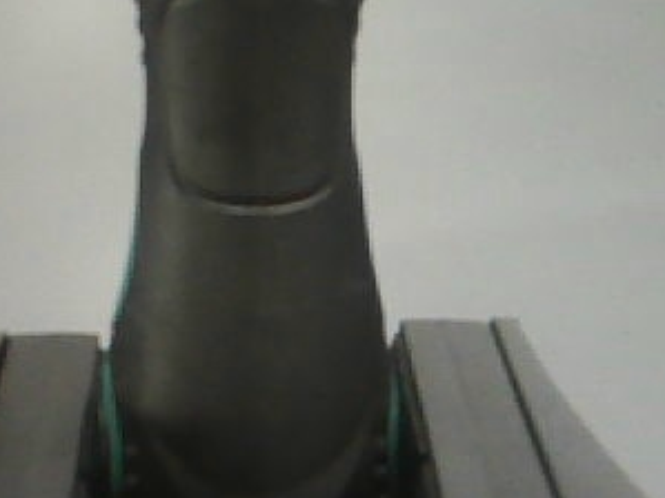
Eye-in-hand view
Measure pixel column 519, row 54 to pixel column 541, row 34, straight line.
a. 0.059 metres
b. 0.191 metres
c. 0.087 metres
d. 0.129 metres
c.
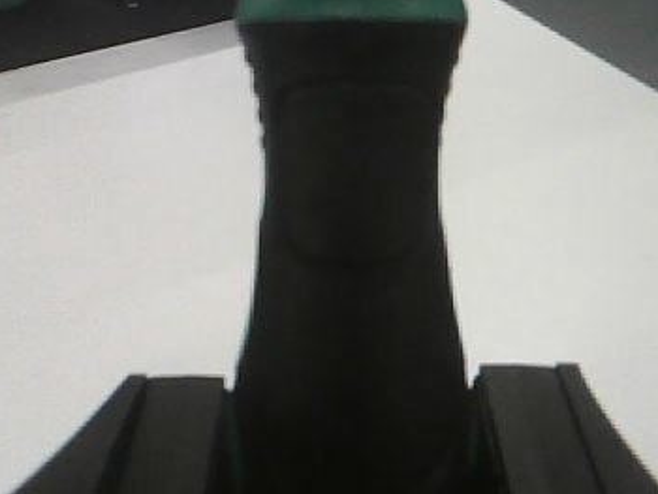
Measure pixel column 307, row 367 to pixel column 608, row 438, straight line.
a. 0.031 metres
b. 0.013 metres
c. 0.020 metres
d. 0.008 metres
a.
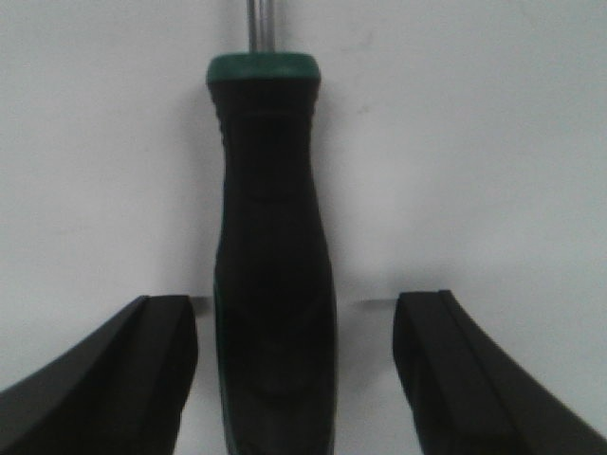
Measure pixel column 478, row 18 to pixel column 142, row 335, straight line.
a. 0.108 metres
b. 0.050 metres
a.
